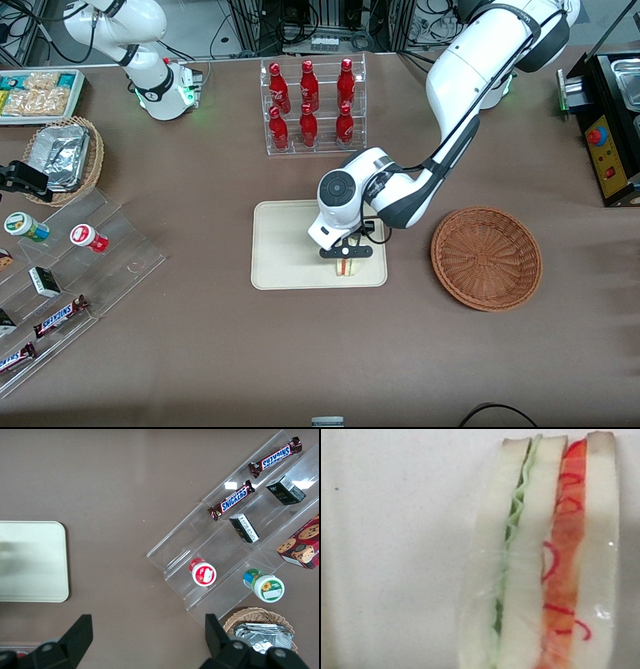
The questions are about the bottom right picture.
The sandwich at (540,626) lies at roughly 14 centimetres from the camera.
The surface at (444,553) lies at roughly 21 centimetres from the camera.
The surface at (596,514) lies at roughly 16 centimetres from the camera.
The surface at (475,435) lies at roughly 20 centimetres from the camera.
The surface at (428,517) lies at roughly 21 centimetres from the camera.
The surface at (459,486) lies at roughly 21 centimetres from the camera.
